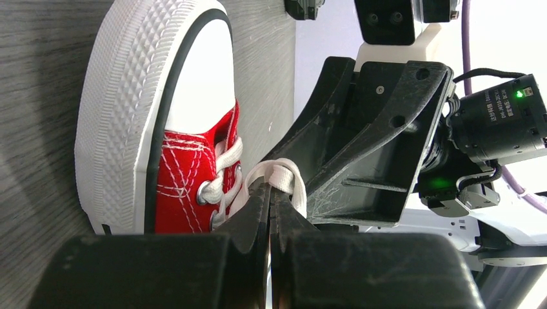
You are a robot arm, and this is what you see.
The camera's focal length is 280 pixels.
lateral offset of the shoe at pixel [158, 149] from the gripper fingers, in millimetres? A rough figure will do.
That's 34 mm left.

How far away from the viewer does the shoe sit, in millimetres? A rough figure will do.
Roughly 90 mm from the viewpoint.

